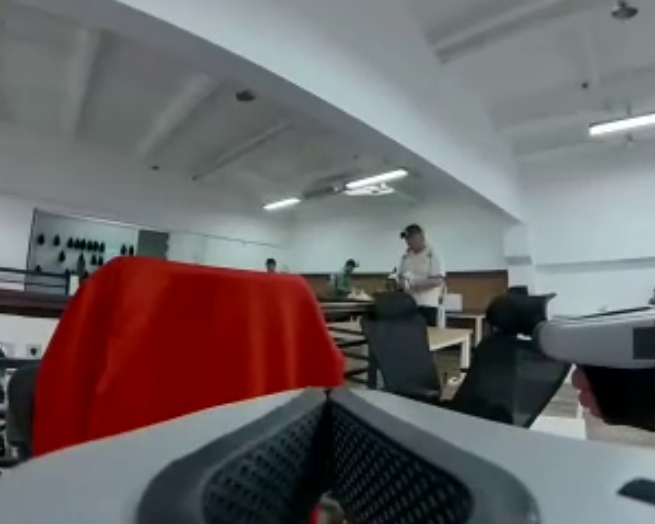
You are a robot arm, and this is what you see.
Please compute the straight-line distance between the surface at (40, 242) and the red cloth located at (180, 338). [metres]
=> Looks like 7.945 metres.
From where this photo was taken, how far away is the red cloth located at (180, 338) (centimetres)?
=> 35.7 centimetres.
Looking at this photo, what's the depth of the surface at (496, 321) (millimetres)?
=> Somewhere near 1430 millimetres.
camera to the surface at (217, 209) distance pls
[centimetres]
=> 671.3 centimetres, roughly.
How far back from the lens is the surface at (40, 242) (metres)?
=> It's 5.660 metres away.
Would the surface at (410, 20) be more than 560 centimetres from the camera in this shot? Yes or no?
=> No
